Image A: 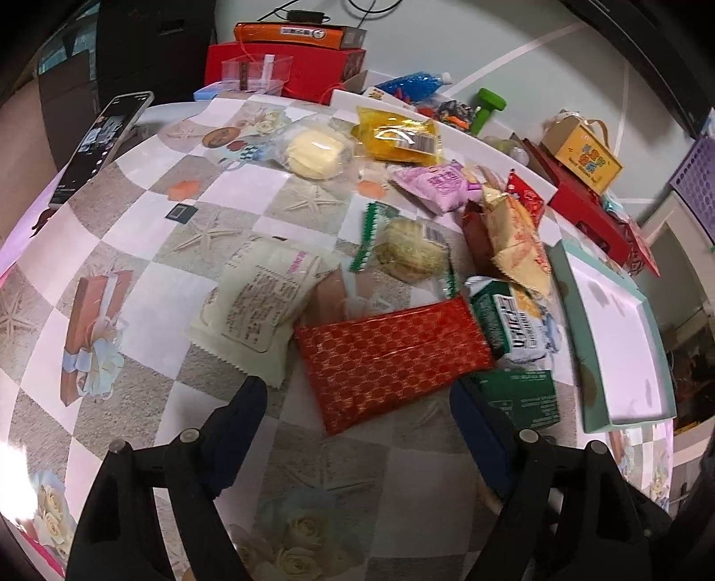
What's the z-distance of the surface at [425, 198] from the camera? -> The surface at [425, 198] appears at a camera distance of 233 millimeters.
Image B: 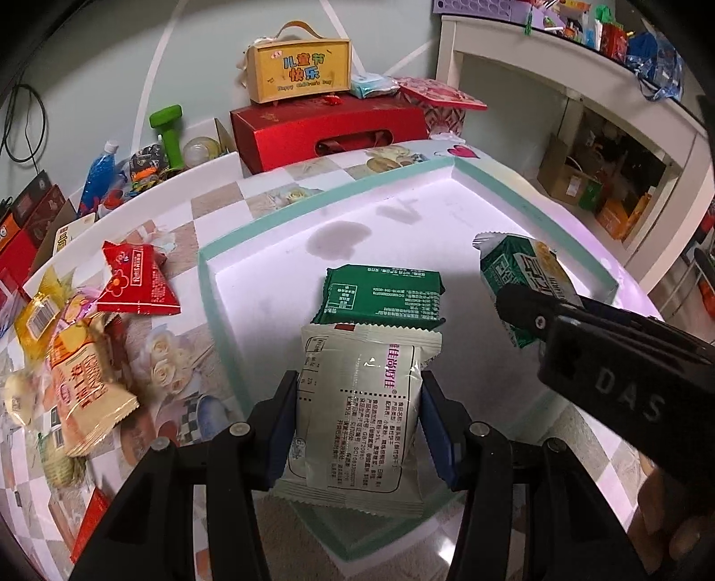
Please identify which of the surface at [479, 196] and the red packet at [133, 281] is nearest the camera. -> Measured from the camera, the closer of the surface at [479, 196] and the red packet at [133, 281] is the red packet at [133, 281].
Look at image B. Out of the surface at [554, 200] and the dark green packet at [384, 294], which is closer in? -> Looking at the surface at [554, 200] and the dark green packet at [384, 294], the camera sits closer to the dark green packet at [384, 294].
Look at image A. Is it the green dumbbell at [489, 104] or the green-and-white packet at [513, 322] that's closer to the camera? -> In the comparison between the green dumbbell at [489, 104] and the green-and-white packet at [513, 322], the closer to the camera is the green-and-white packet.
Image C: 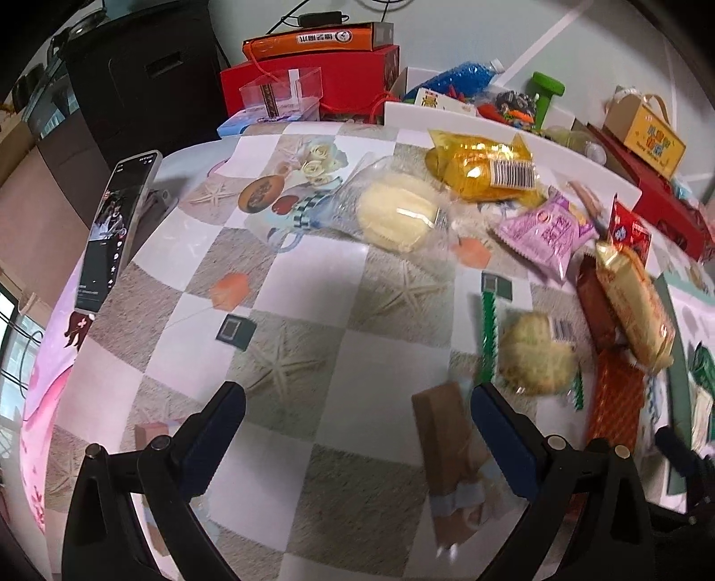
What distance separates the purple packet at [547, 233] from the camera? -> From the lens, the purple packet at [547, 233] is about 157 millimeters away.
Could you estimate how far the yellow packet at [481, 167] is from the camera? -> Relative to the camera, the yellow packet at [481, 167] sits at a depth of 176 millimeters.
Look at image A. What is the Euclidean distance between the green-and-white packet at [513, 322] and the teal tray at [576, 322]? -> The teal tray at [576, 322] lies at a distance from the green-and-white packet at [513, 322] of about 126 millimeters.
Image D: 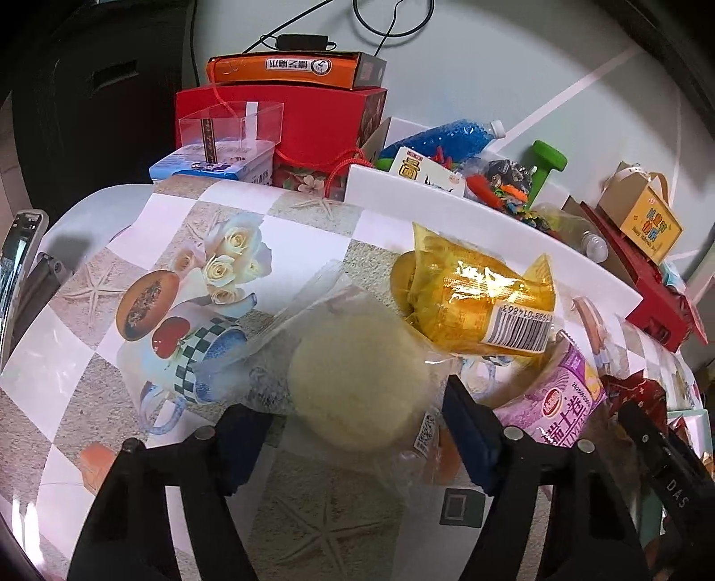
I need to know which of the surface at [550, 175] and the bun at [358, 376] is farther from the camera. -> Seen from the camera, of the surface at [550, 175] and the bun at [358, 376] the further one is the surface at [550, 175].
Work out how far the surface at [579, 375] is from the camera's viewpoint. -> From the lens, the surface at [579, 375] is about 116 millimeters away.
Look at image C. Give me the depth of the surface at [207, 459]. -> Relative to the camera, the surface at [207, 459] sits at a depth of 70 millimeters.
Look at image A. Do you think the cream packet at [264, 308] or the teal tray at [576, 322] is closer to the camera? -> Looking at the cream packet at [264, 308] and the teal tray at [576, 322], the camera sits closer to the cream packet.
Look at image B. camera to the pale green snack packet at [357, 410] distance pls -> The distance from the camera to the pale green snack packet at [357, 410] is 101 millimeters.
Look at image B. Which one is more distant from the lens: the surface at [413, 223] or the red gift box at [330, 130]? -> From the camera's viewpoint, the farther of the surface at [413, 223] and the red gift box at [330, 130] is the red gift box at [330, 130].
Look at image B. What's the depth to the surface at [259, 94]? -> The camera is separated from the surface at [259, 94] by 382 millimeters.
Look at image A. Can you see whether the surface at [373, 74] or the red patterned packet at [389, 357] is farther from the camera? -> Of the surface at [373, 74] and the red patterned packet at [389, 357], the camera is farther from the surface at [373, 74].
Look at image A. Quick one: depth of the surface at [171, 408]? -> The surface at [171, 408] lies at roughly 114 millimeters from the camera.
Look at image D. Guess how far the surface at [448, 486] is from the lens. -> In camera coordinates, the surface at [448, 486] has a depth of 107 millimeters.
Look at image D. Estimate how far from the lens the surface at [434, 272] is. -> Judging by eye, the surface at [434, 272] is 124 millimeters from the camera.
